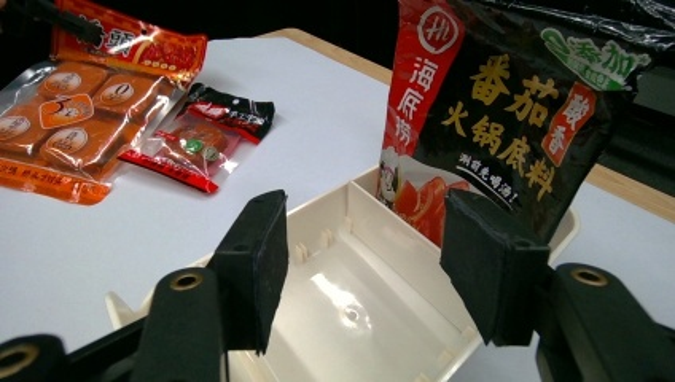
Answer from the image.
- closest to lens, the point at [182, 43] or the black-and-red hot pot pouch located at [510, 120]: the black-and-red hot pot pouch located at [510, 120]
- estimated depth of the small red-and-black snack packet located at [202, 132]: 0.374 m
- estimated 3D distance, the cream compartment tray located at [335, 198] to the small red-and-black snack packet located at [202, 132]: 0.191 m
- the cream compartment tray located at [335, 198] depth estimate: 0.269 m
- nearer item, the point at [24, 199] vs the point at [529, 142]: the point at [529, 142]
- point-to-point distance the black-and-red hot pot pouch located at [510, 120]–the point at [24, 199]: 0.408 m
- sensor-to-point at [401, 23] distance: 0.215 m
